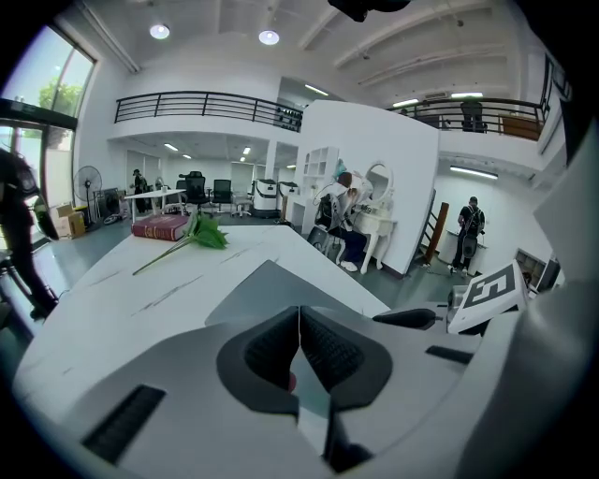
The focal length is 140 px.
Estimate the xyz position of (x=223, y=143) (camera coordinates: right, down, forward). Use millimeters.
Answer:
(-2647, -3254, 4186)

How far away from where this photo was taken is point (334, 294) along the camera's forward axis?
0.948ft

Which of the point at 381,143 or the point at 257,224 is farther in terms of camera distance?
the point at 257,224

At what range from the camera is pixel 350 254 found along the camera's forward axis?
1.97 metres

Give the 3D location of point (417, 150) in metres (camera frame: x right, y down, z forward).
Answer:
(1.615, -1.146, 1.397)

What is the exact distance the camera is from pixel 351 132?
2.34 m

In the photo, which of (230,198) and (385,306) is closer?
(385,306)

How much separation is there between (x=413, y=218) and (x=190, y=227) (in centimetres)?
223.4

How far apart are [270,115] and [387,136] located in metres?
3.88

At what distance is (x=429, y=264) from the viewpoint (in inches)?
90.93

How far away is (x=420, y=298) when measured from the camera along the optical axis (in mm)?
1379

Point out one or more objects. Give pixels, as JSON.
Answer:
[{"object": "notebook", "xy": [272, 291]}]

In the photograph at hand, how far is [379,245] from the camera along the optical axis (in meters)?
2.00

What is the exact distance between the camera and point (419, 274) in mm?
1943

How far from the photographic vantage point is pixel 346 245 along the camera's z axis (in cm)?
194.7

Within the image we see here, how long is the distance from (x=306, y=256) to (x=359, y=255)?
6.026ft

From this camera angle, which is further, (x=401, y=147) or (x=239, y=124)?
(x=239, y=124)

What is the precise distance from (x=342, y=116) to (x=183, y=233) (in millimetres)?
3575
